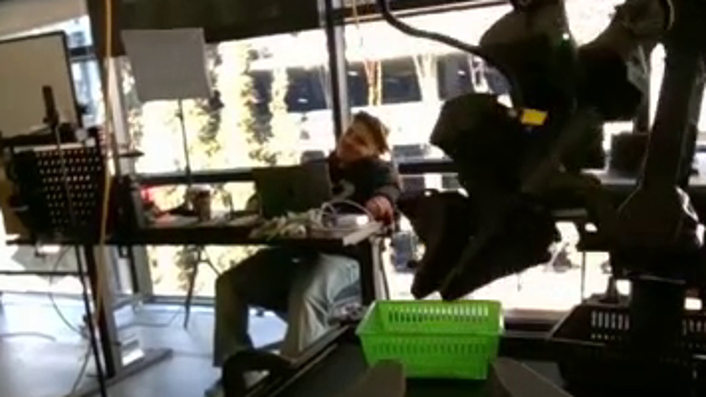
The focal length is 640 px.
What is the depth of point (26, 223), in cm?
241.8
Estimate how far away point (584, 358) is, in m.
0.61
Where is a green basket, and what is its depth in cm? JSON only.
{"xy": [427, 334], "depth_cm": 66.0}
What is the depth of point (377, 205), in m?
2.38
